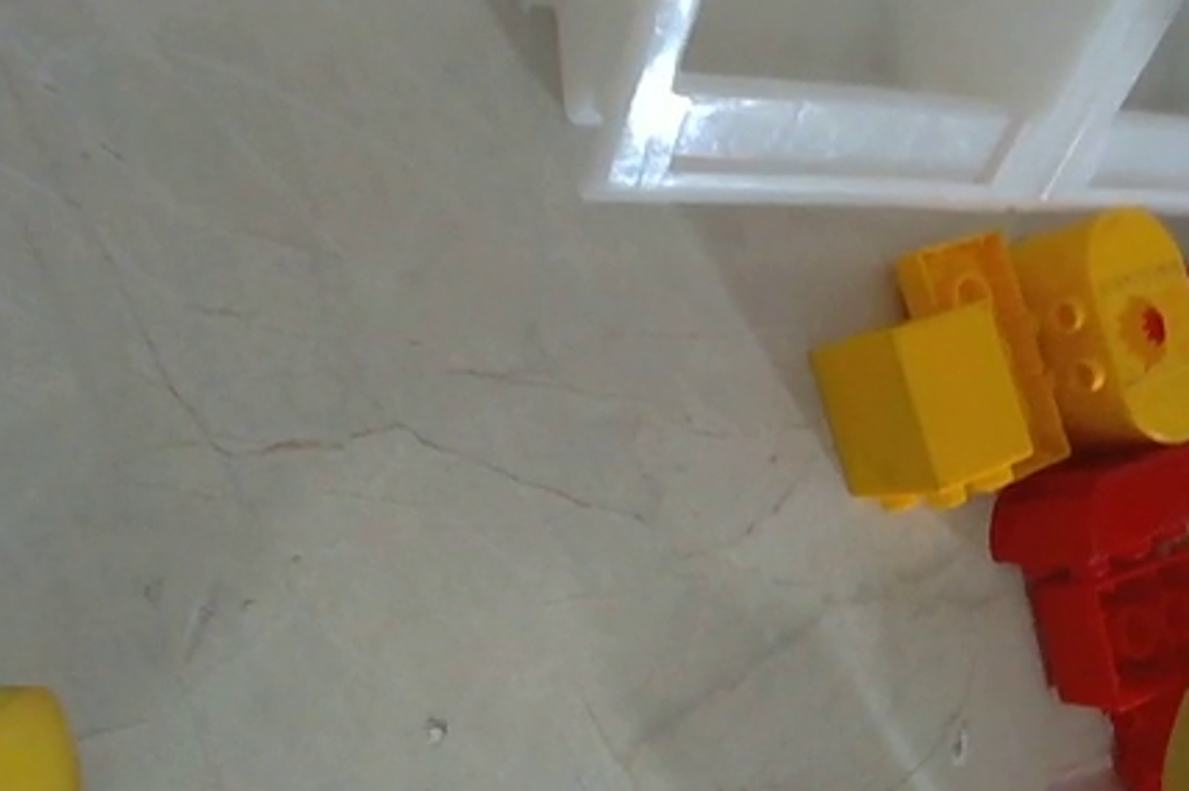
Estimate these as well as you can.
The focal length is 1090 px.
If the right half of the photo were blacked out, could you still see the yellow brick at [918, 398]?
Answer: No.
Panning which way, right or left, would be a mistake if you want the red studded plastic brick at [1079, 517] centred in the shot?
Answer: Left.
